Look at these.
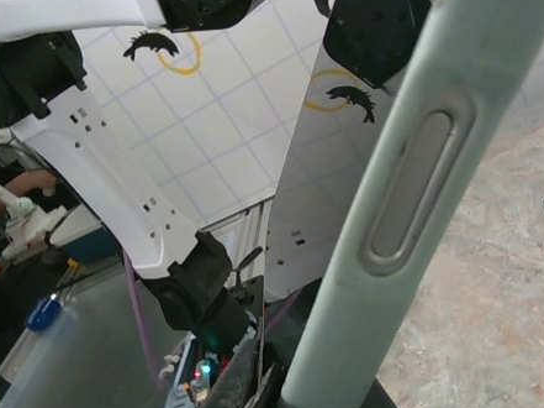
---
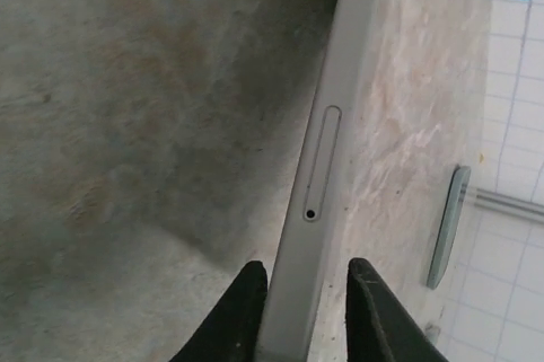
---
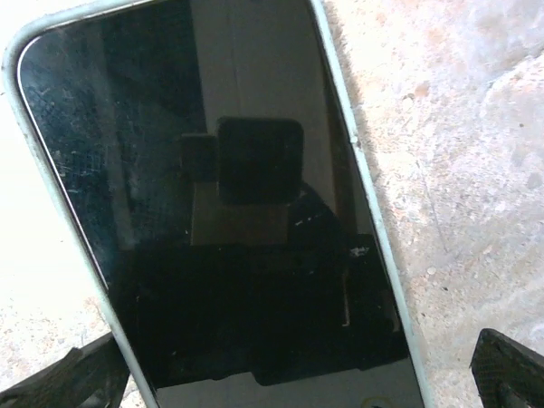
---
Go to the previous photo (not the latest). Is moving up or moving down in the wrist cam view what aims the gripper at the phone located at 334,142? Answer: up
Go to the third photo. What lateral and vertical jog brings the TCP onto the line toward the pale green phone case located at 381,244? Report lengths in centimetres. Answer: right 2.3cm, up 2.1cm
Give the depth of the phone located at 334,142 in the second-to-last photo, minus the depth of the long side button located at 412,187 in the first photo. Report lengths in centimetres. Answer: 3.4cm
